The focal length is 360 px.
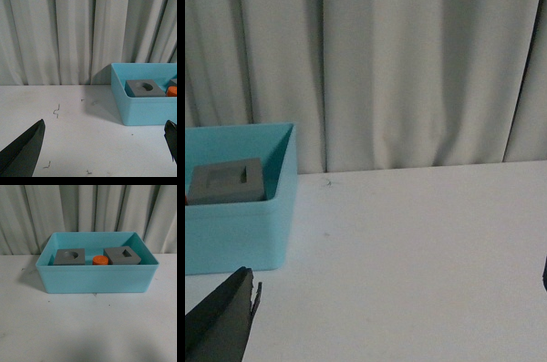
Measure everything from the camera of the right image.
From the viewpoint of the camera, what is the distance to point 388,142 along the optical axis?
2.062 feet

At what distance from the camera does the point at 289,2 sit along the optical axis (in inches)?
19.67

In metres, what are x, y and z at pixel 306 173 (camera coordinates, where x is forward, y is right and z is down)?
(0.640, -0.105, -0.013)

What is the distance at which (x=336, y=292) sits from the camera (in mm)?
401

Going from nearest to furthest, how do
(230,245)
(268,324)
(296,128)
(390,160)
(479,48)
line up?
(268,324)
(230,245)
(479,48)
(296,128)
(390,160)

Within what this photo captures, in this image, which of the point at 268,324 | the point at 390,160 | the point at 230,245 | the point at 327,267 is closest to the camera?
the point at 268,324

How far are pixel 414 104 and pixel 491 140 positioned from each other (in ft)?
0.508

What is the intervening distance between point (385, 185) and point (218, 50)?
1.046 feet

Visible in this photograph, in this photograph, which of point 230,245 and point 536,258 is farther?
point 536,258

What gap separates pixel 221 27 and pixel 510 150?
1.661 feet

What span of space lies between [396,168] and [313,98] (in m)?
0.191

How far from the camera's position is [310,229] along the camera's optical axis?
1.631 feet

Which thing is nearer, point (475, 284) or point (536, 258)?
point (475, 284)

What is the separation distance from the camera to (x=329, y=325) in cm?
36.2

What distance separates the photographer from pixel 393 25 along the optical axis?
522mm

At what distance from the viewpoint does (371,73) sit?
1.769ft

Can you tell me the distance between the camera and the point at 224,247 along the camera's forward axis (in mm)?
400

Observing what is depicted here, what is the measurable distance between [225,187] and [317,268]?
0.496ft

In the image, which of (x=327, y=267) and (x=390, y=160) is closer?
(x=327, y=267)

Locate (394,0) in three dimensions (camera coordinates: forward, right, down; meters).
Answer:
(0.504, 0.039, -0.249)

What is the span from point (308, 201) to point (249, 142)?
0.136m

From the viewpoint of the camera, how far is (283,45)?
1.720ft

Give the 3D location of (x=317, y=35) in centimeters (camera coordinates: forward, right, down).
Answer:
(53.5, -7.3, -21.4)
